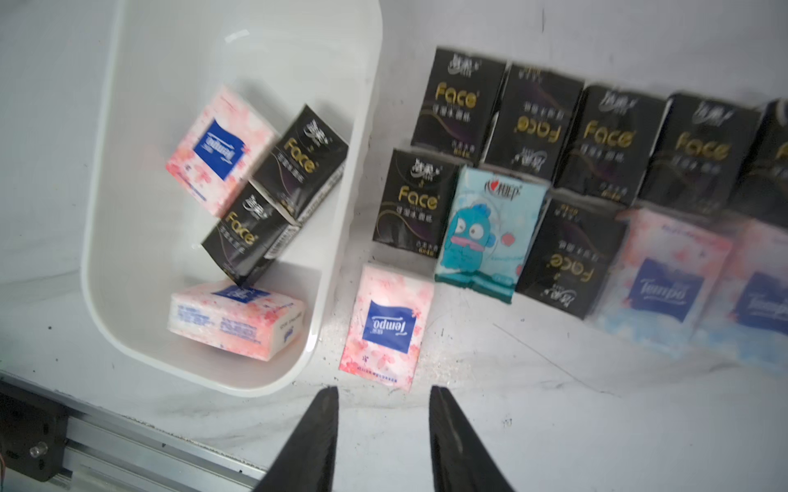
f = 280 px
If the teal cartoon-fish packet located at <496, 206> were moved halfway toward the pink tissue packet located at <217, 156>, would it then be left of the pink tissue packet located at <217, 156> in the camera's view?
No.
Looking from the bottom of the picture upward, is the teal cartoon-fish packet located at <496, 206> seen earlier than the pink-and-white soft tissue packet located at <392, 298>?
No.
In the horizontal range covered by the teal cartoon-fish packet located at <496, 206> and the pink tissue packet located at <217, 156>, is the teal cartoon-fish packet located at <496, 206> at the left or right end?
Right.
